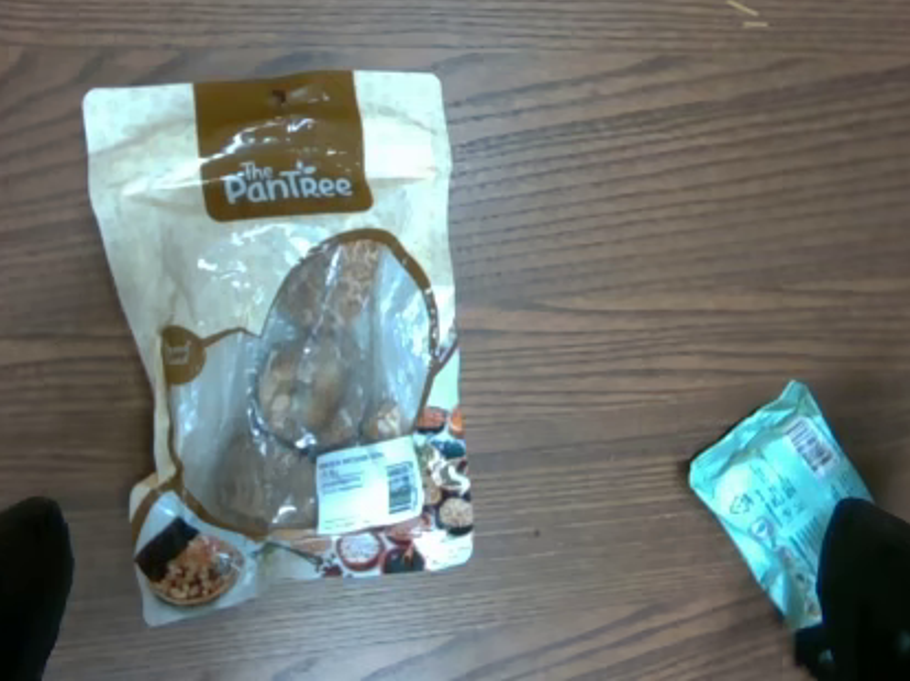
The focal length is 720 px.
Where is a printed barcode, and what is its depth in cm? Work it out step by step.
Location: (809, 447)
Edge pixels: (792, 424), (827, 467)
Apparent size = √((827 - 792)² + (467 - 424)²) = 55 px
Actual size ≈ 3.0 cm
Depth = focal length × actual size / apparent size = 720 × 3.0 / 55 = 39.3 cm
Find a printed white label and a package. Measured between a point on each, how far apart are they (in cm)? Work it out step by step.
Printed white label: pixel (370, 475), depth ≈ 31.5 cm
Package: pixel (271, 179), depth ≈ 29.6 cm
Offset in the image plane ≈ 13.4 cm
Depth offset = 31.5 - 29.6 = 1.9 cm
Total distance = √(offset in the image plane² + depth offset²) = √(13.4² + 1.9²) = 13.5 cm
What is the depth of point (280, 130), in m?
0.301
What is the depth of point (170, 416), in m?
0.290
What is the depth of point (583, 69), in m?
0.352
